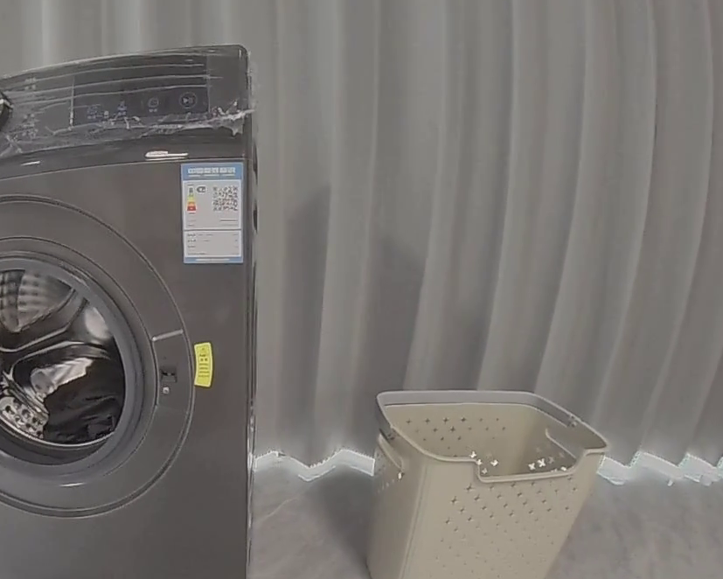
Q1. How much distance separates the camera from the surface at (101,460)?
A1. Looks like 50.2 centimeters.

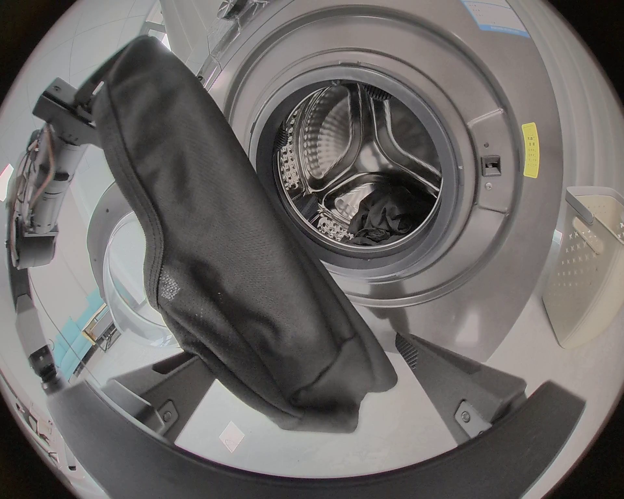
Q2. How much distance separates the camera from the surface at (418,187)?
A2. Looks like 38.2 centimeters.

